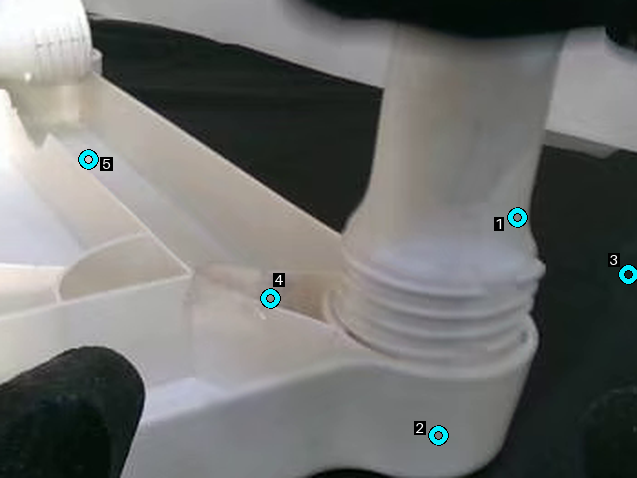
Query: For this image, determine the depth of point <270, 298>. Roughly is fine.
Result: 8 inches.
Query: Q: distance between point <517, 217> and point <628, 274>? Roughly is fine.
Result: 7 inches.
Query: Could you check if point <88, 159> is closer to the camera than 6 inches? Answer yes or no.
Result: No.
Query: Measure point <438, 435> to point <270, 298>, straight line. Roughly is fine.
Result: 2 inches.
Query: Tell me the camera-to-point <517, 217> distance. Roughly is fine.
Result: 7 inches.
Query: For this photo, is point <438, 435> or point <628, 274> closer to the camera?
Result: Point <438, 435>.
